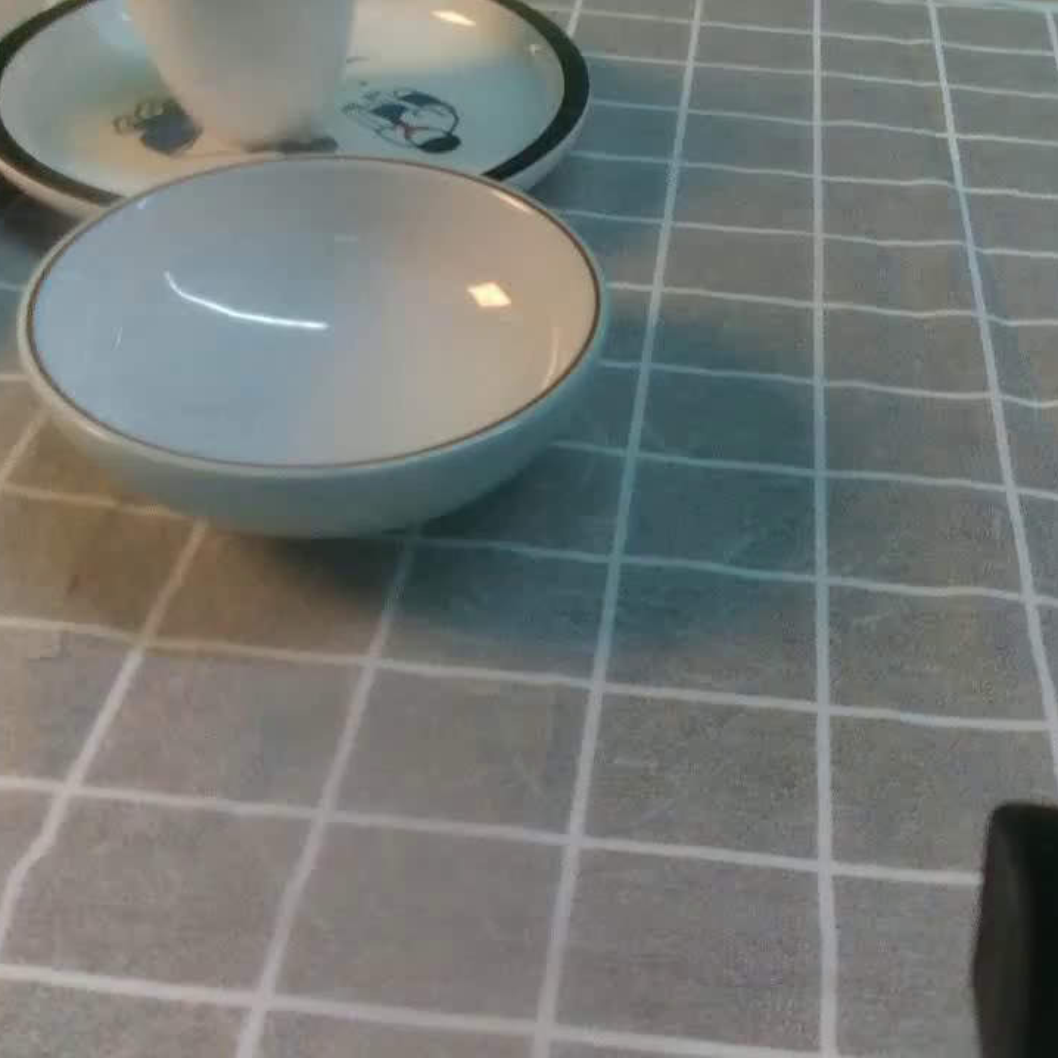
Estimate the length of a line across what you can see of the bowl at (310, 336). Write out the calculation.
Real size ≈ 12.2 cm
Opposite edges: (21, 346), (603, 346)
Size in the image = 603 - 21 = 582 px
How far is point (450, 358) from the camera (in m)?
0.351
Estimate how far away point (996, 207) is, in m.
0.439
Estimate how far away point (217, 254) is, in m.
0.341
